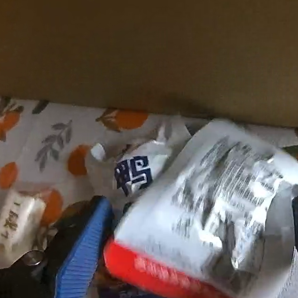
Between point column 190, row 142 and the white-and-red snack bag seen at column 208, row 218, the nearer to the camera turns out to be the white-and-red snack bag seen at column 208, row 218.
Going straight from the white-and-red snack bag seen at column 208, row 218 to point column 180, row 168 covers 2.6 centimeters.
The depth of point column 276, row 188 is 11.2 centimeters.
The z-distance from the camera to point column 113, row 188 is 13.1 centimeters.
The range from the camera to point column 168, row 80 is 13.3 centimeters.
Point column 128, row 277 has a depth from the camera of 10.0 centimeters.
Straight-line distance, point column 276, row 188 to point column 128, row 277: 6.9 centimeters.
The distance between the camera and point column 180, row 168 comes out to 12.4 centimeters.
